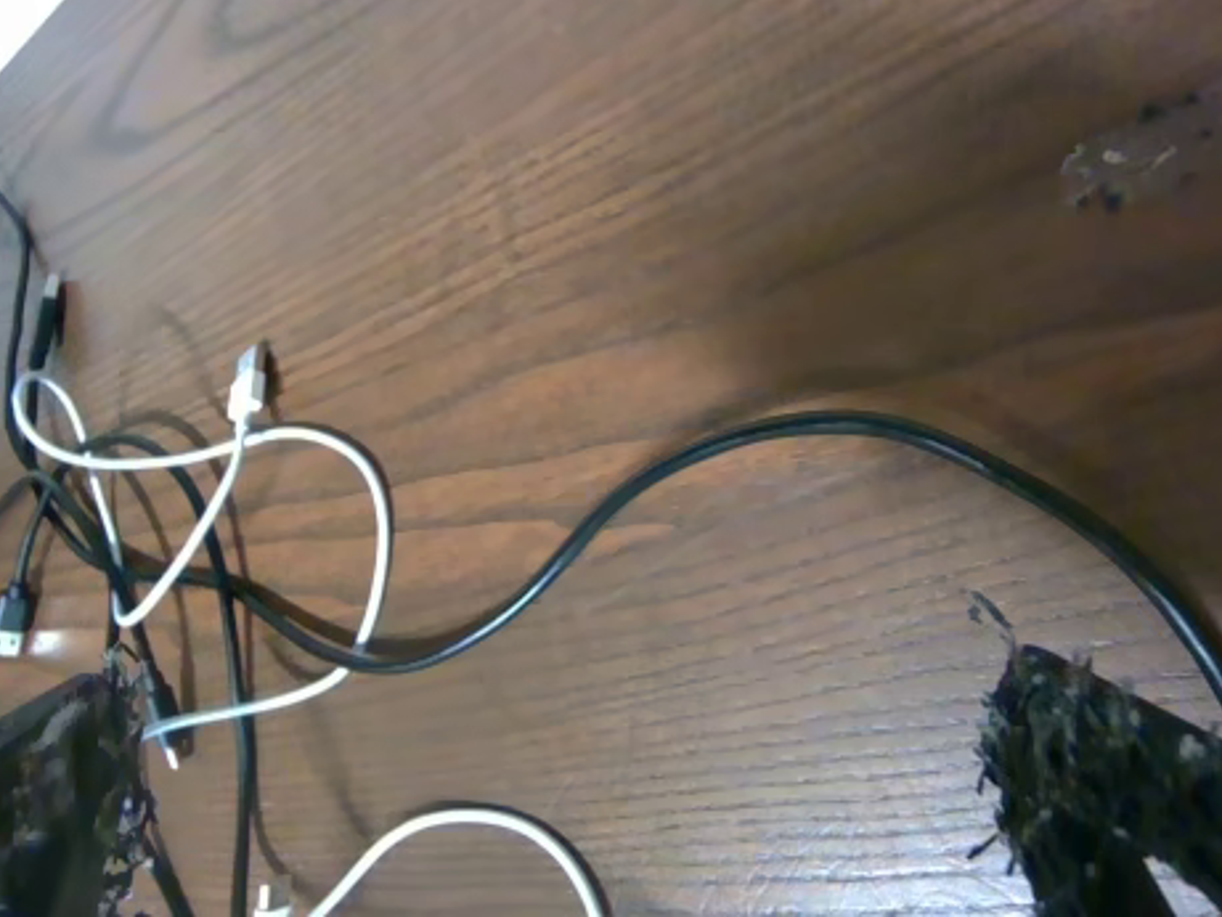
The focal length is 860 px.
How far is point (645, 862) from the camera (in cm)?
19.4
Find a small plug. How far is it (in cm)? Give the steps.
Location: (17, 602)
Opposite edges: (4, 656), (20, 581)
Apparent size = sqrt((20 - 4)**2 + (656 - 581)**2) = 77 px
True size ~ 3.5 cm
Depth = focal length * true size / apparent size = 860 * 3.5 / 77 = 39.1 cm
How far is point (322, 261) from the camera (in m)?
0.29
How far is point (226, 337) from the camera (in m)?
0.32
